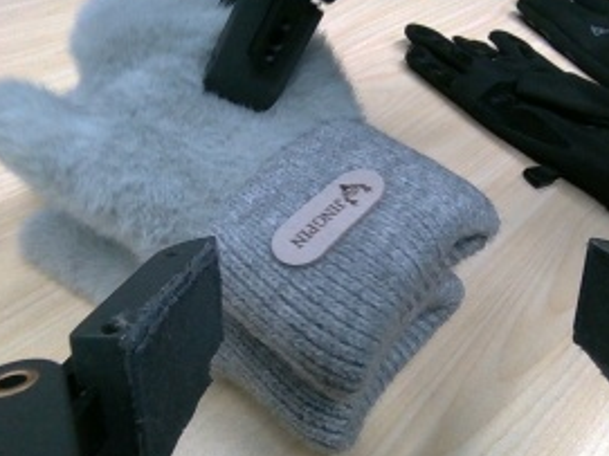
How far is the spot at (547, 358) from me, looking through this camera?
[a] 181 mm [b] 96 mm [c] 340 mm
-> [a] 181 mm
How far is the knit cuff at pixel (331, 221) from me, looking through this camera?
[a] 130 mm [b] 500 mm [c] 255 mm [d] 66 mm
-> [a] 130 mm
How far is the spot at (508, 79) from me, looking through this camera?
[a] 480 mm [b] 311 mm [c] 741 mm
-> [b] 311 mm
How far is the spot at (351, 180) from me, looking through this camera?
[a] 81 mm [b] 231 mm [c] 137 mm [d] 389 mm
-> [c] 137 mm
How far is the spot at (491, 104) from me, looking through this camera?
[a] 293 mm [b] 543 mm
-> [a] 293 mm
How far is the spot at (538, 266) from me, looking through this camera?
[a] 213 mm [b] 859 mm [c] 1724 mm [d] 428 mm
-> [a] 213 mm
